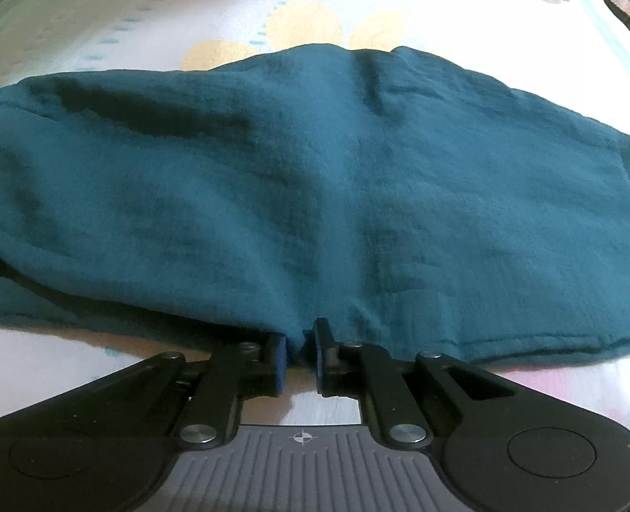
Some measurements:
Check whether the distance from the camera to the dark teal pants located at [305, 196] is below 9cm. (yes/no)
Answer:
No
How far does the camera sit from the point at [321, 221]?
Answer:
16.8cm
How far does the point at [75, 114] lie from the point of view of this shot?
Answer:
16.5cm
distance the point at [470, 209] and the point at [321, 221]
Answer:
8.6cm
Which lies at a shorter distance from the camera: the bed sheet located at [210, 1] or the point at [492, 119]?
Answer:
The point at [492, 119]
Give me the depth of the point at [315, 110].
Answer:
19.1cm
